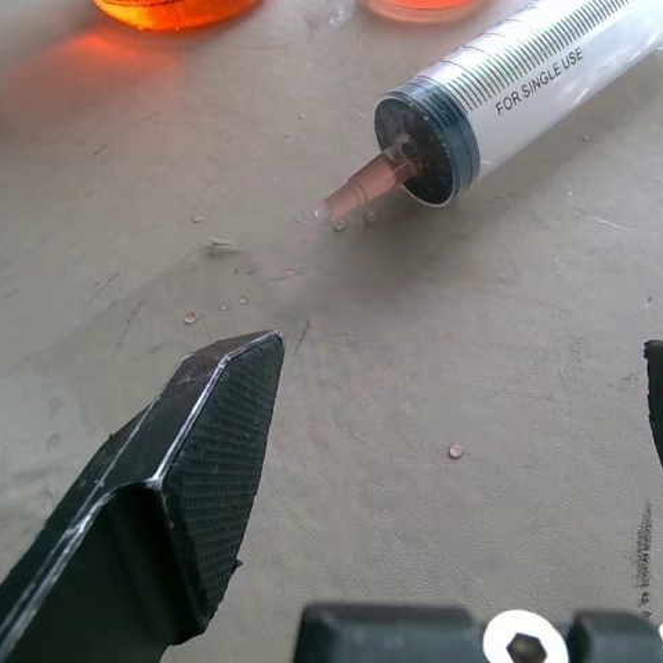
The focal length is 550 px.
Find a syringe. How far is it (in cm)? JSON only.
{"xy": [449, 125], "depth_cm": 15.3}
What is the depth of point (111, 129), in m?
0.20
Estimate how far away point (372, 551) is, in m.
0.13
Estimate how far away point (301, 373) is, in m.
0.15
